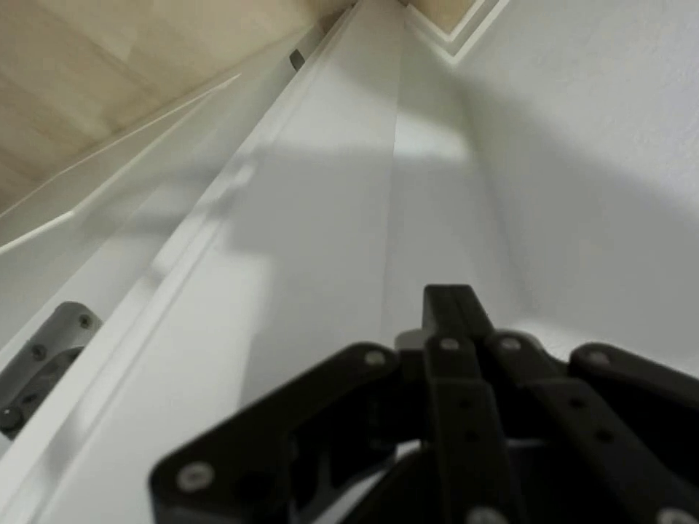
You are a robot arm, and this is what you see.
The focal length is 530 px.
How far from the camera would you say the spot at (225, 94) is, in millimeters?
826 mm.
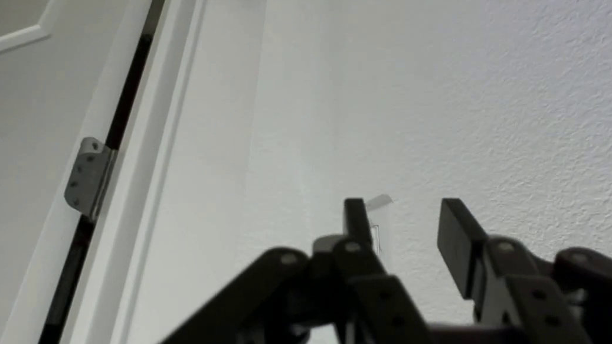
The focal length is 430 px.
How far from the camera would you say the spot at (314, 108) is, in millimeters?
592 mm.
